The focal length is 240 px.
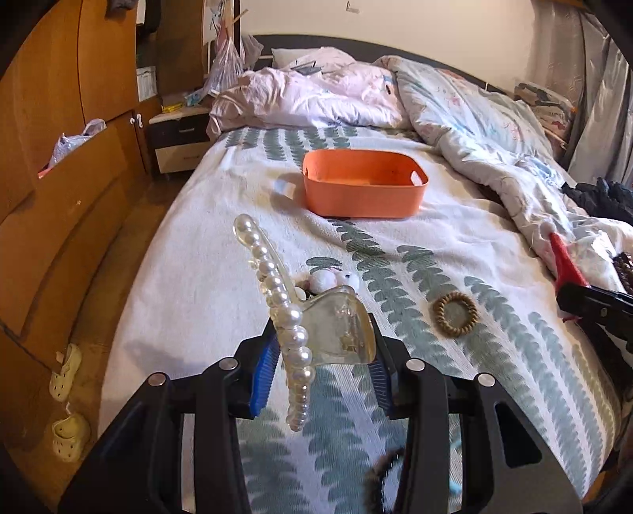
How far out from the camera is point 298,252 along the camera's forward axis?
1.038ft

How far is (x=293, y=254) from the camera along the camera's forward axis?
31.3 cm

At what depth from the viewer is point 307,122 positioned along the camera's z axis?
0.679m

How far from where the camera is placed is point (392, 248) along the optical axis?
31.6 cm

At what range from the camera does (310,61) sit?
847 millimetres

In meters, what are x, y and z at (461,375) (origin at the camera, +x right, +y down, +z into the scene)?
(0.149, 0.122, 0.199)

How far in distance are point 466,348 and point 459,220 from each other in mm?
261

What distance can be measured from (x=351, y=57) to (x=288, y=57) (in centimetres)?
33.0

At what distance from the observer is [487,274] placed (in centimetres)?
29.7

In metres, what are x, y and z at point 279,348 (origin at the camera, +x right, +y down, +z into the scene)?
(-0.017, 0.039, 0.100)

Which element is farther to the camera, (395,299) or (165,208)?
(165,208)

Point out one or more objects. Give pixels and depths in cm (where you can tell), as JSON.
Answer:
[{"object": "bed", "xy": [455, 245], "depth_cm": 32.9}, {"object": "orange bin", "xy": [364, 184]}]

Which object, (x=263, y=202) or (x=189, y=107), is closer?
(x=263, y=202)

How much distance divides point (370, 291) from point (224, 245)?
0.644 feet

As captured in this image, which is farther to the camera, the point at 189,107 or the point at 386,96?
the point at 189,107

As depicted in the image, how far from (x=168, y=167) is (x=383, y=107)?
123.7 cm

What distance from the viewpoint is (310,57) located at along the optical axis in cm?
85.8

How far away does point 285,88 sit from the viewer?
639mm
